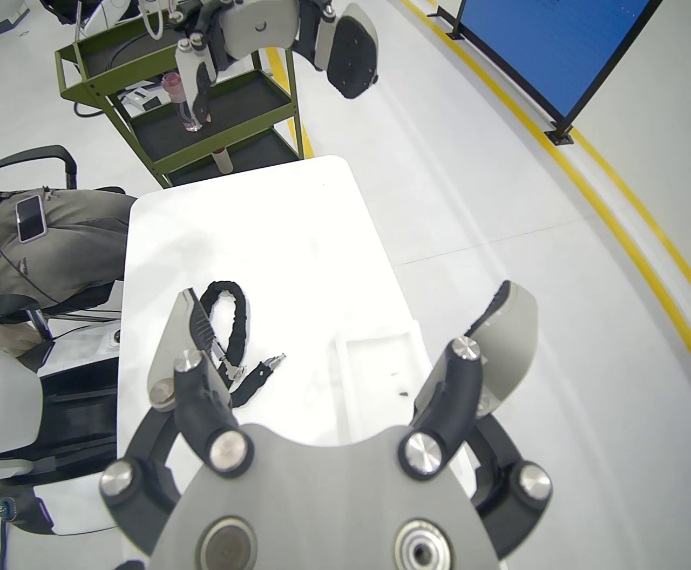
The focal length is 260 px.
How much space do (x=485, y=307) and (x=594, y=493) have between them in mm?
839

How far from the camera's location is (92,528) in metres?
0.59

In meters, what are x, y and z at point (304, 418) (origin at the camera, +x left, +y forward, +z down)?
(0.058, 0.460, 0.257)

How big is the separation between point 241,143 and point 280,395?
53.61 inches

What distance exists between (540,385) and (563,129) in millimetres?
1832

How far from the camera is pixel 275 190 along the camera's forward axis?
2.205 ft

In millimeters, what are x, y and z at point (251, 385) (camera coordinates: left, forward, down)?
(154, 469, 200)

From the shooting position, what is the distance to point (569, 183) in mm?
1544

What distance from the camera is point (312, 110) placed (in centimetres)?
176.4

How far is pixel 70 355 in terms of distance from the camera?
75.0 centimetres

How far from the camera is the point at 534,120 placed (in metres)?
1.80

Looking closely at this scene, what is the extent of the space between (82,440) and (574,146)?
117.83 inches

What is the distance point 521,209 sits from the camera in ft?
4.73

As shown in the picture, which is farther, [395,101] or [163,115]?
[395,101]

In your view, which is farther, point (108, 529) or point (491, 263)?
point (491, 263)

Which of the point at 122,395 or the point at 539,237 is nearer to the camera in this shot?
the point at 122,395

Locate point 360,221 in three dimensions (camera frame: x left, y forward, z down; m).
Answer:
(-0.059, 0.634, -0.133)

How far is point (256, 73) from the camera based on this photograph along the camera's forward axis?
1.12 meters

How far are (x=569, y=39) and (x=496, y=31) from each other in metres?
0.64

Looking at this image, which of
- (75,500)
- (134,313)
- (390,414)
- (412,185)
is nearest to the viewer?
(390,414)

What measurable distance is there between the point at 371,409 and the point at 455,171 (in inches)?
61.26

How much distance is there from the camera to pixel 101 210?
0.73m

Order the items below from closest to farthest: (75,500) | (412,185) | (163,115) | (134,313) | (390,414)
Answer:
(390,414) < (134,313) < (75,500) < (163,115) < (412,185)
